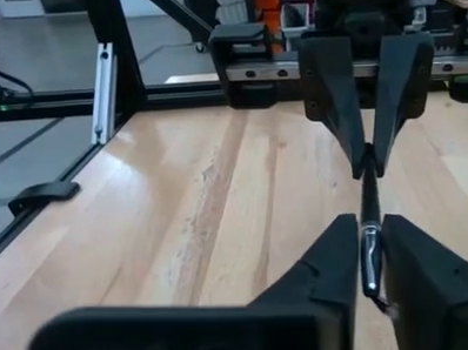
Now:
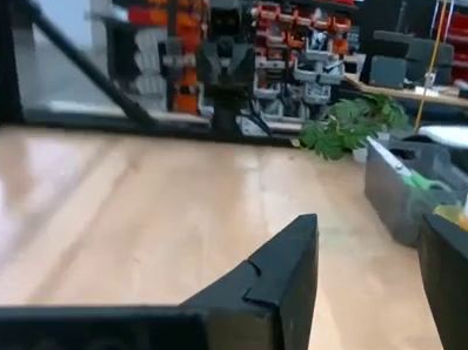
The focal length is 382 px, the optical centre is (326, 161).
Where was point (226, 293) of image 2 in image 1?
on the gripper
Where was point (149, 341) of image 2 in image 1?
on the gripper
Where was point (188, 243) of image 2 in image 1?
hidden
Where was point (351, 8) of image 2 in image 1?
out of view
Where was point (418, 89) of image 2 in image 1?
out of view
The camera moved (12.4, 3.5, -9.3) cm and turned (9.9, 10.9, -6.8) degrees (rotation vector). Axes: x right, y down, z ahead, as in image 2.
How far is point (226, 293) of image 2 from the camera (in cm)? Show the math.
Same point in image 1: it moves with the camera, so can't triangulate
Estimated depth ~ 6.2 cm
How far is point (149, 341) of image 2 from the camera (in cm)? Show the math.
Same point in image 1: it moves with the camera, so can't triangulate
Estimated depth ~ 3.6 cm
